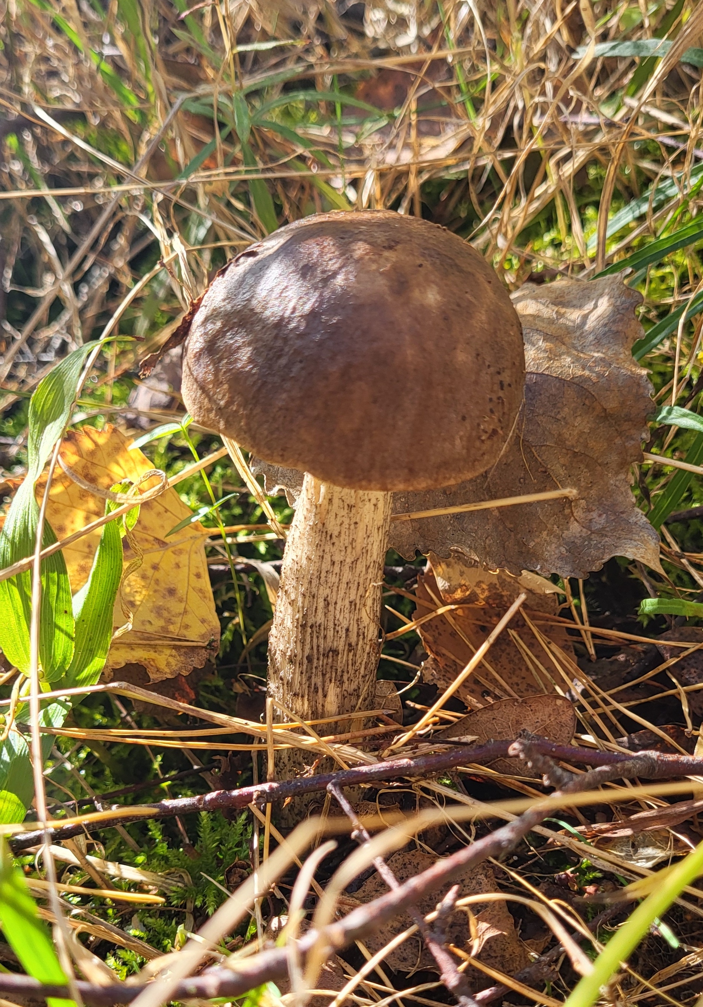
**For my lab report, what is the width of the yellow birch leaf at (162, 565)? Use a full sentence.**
The physical width of the yellow birch leaf at (162, 565) comes out to 0.034 m.

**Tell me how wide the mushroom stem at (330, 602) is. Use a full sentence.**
Side to side, the width of the mushroom stem at (330, 602) is about 0.021 m.

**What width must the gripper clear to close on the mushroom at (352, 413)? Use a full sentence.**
The real width of the mushroom at (352, 413) is roughly 0.056 m.

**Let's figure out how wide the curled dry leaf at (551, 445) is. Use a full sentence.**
The width across the curled dry leaf at (551, 445) works out to 0.065 m.

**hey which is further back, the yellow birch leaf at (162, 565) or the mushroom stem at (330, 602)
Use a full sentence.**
Between the yellow birch leaf at (162, 565) and the mushroom stem at (330, 602), the greater distance from the camera belongs to the yellow birch leaf.

